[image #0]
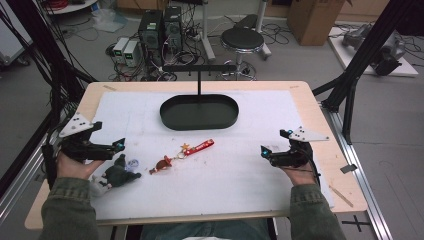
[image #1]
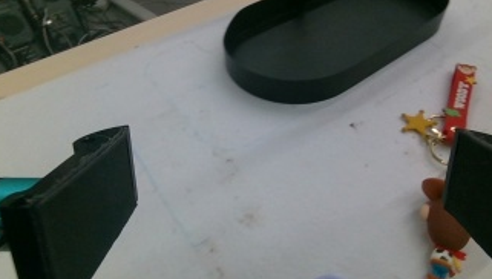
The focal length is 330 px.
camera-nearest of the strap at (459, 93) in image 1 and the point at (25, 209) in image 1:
point at (25, 209) in image 1
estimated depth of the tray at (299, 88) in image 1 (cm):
30.1
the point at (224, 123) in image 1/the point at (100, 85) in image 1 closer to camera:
point at (224, 123) in image 1
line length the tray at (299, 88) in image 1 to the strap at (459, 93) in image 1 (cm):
14.7
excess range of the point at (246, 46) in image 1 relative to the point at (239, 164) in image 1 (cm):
10.3
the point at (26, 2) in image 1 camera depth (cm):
129.4
